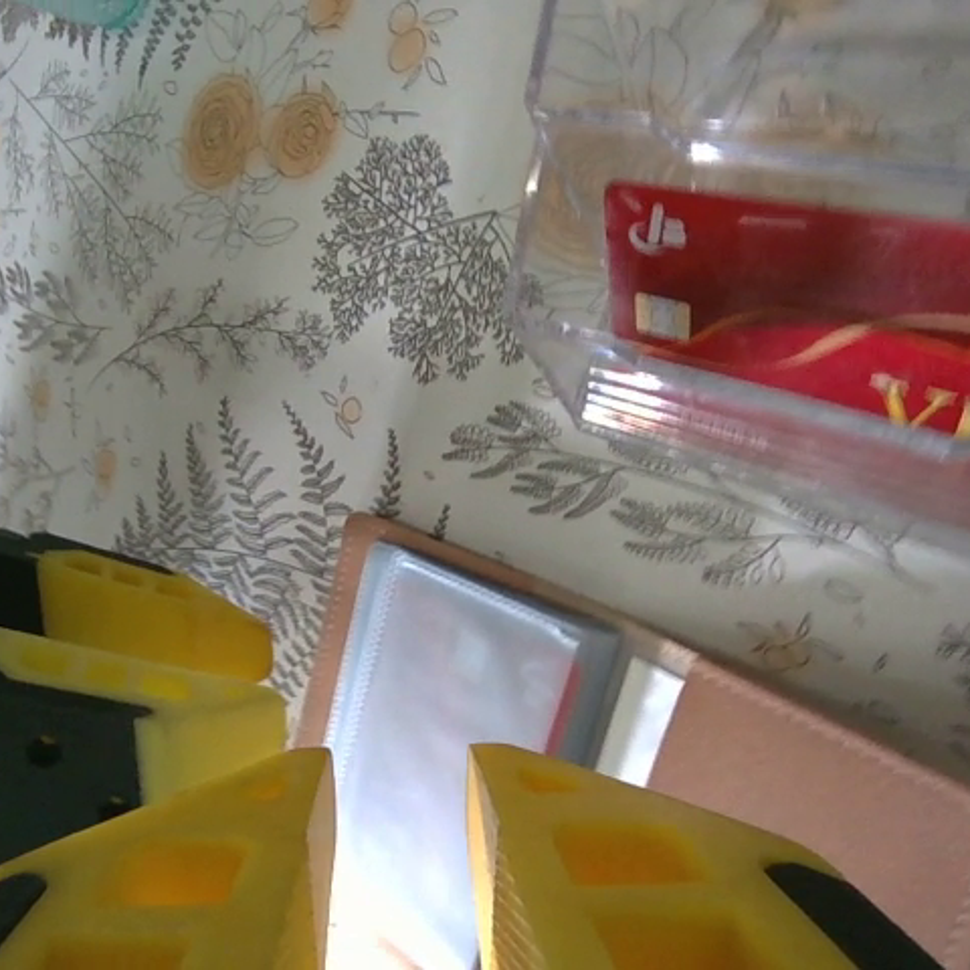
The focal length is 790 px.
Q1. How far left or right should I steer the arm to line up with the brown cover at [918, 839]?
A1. Best guess: 8.8 cm to the right.

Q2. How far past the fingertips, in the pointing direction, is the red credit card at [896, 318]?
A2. Approximately 4.8 cm.

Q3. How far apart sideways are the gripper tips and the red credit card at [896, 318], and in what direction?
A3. It comes to 7.6 cm to the right.

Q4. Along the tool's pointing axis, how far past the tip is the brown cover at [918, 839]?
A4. 2.4 cm forward.

